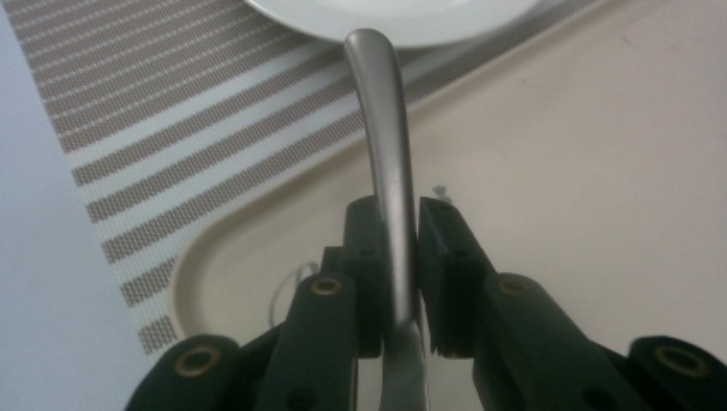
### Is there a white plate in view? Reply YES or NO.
YES

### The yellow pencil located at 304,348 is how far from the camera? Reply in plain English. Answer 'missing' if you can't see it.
missing

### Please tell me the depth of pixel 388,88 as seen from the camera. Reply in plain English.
I'd say 10.1 cm.

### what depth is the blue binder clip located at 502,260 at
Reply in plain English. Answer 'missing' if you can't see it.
missing

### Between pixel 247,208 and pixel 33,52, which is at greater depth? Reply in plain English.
It's pixel 33,52.

